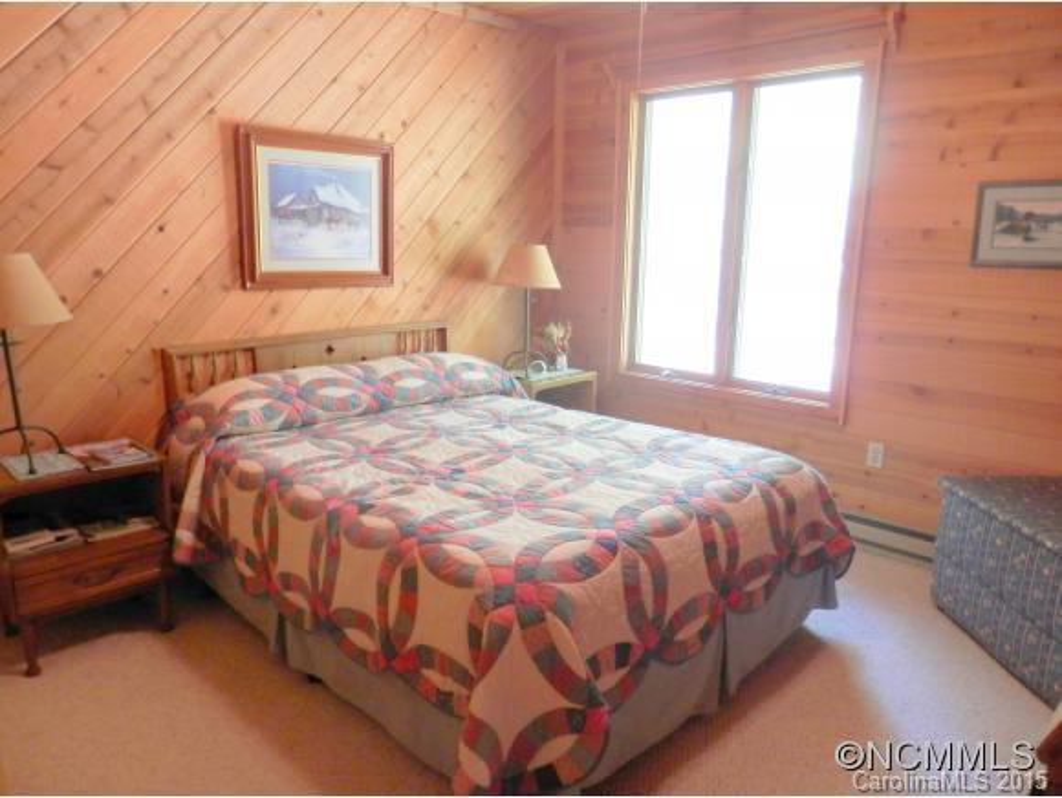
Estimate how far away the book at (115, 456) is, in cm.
268.0
